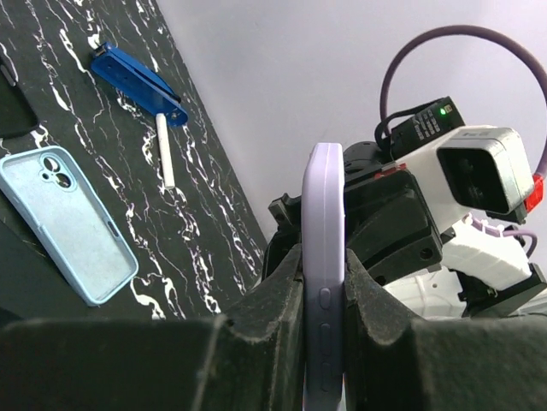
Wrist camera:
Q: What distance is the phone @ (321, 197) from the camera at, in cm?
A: 10.5
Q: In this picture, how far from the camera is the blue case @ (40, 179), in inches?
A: 13.2
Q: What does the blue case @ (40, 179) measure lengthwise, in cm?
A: 15.2
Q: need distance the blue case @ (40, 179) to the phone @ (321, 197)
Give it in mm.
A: 352
